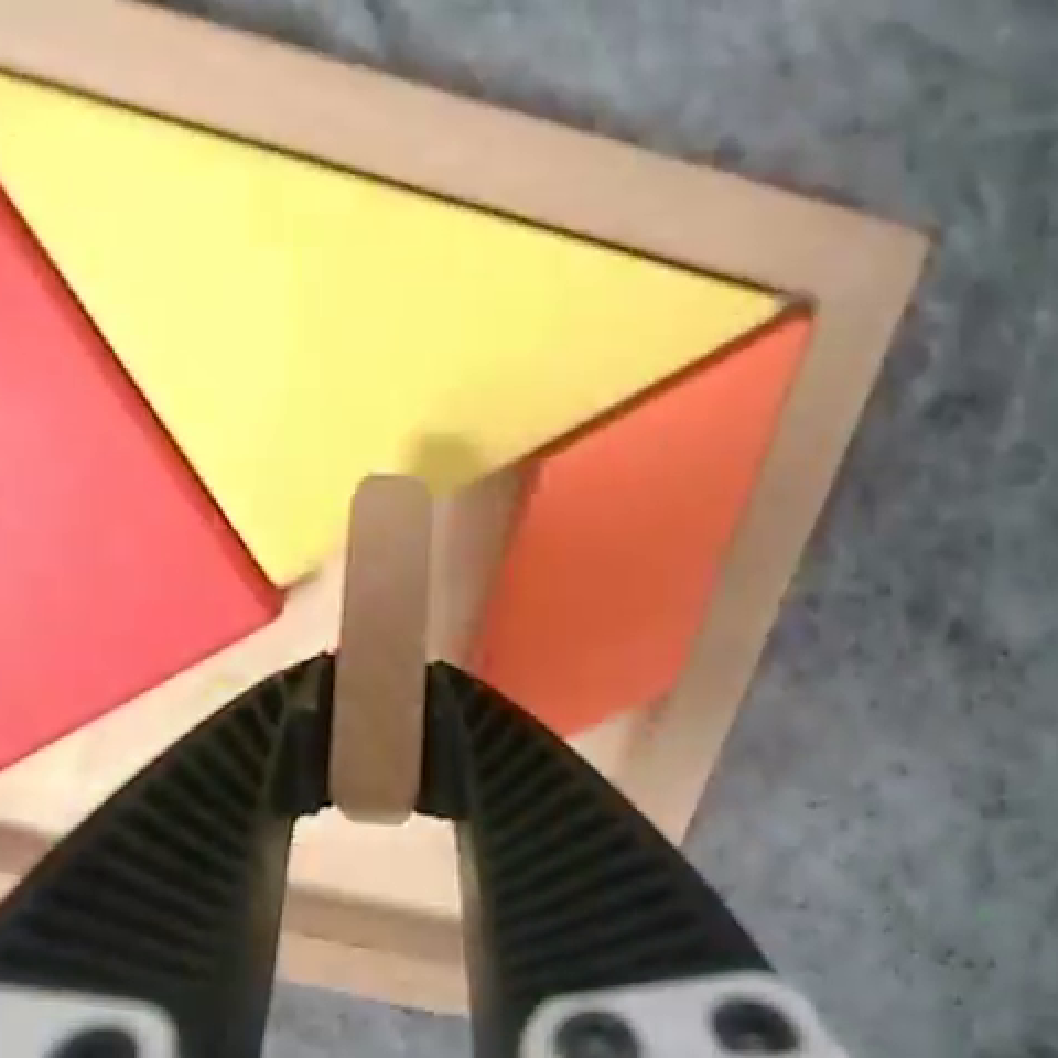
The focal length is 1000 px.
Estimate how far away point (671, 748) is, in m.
0.13
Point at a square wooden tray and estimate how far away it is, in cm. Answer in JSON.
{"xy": [384, 131], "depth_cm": 11.1}
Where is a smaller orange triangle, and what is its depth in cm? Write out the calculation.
Pixel: (624, 574)
Edges: (535, 471), (727, 543)
Apparent size = √((727 - 535)² + (543 - 471)²) = 205 px
True size ≈ 2.6 cm
Depth = focal length × true size / apparent size = 1000 × 2.6 / 205 = 12.7 cm
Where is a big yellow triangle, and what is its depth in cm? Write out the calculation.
Pixel: (362, 289)
Edges: (249, 546), (357, 174)
Apparent size = √((357 - 249)² + (546 - 174)²) = 387 px
True size ≈ 4.7 cm
Depth = focal length × true size / apparent size = 1000 × 4.7 / 387 = 12.1 cm
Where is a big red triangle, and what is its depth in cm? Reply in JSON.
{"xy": [31, 532], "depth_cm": 12.7}
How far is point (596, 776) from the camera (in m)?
0.10
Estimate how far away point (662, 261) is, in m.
0.12
